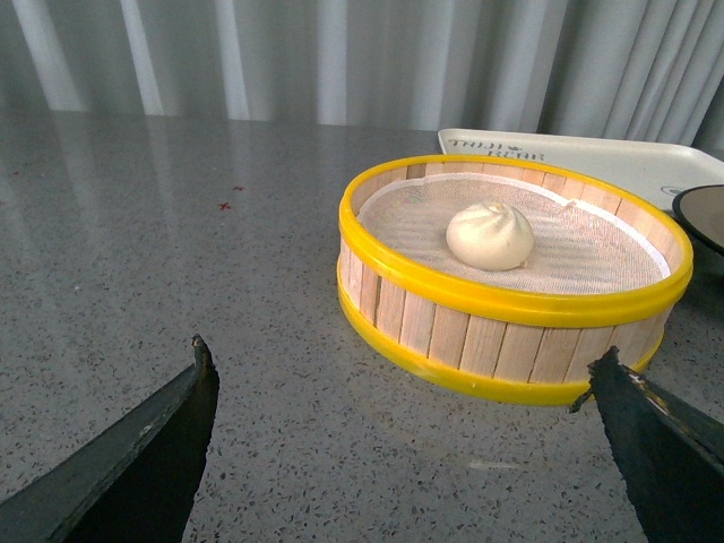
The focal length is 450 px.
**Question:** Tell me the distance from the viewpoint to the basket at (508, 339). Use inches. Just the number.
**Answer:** 8.5

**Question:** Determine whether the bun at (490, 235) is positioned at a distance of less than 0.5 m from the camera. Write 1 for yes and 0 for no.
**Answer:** 1

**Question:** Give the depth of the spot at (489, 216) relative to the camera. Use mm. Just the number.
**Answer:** 292

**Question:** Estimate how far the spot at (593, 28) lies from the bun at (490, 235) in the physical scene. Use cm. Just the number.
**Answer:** 55.0

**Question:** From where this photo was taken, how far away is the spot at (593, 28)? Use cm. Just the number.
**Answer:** 64.6

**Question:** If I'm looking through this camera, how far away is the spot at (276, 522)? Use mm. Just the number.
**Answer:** 178

